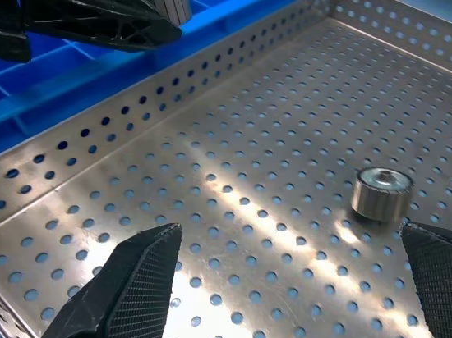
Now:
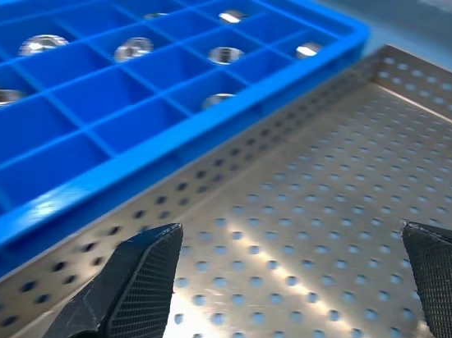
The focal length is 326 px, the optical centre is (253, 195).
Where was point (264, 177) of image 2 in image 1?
[232, 93]
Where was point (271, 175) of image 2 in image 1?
[238, 91]
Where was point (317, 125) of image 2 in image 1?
[280, 52]
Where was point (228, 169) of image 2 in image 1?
[199, 82]
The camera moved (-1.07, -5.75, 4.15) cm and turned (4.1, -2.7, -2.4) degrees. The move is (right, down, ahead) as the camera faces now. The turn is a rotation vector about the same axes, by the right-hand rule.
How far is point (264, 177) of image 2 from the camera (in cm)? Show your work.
In image 1: (232, 93)
Lens distortion: small
Corrected for the turn = (232, 93) rotated by (-4.1, 2.7, 2.4) degrees = (251, 118)
Parallax in y = 118 - 177 = -59 px
Pixels from centre = 118 - 195 = -77 px
Depth = (focal length * move down - pixels from centre * move ahead) / parallax = (326 * (-5.75) - (-77) * 4.15) / (-59) = (-1874.5 - (-319.55)) / (-59) = -1554.95 / (-59) = 26.4 cm
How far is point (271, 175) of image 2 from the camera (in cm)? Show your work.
In image 1: (238, 91)
Lens distortion: small
Corrected for the turn = (238, 91) rotated by (-4.1, 2.7, 2.4) degrees = (257, 116)
Parallax in y = 116 - 175 = -59 px
Pixels from centre = 116 - 195 = -79 px
Depth = (focal length * move down - pixels from centre * move ahead) / parallax = (326 * (-5.75) - (-79) * 4.15) / (-59) = (-1874.5 - (-327.85)) / (-59) = -1546.65 / (-59) = 26.2 cm
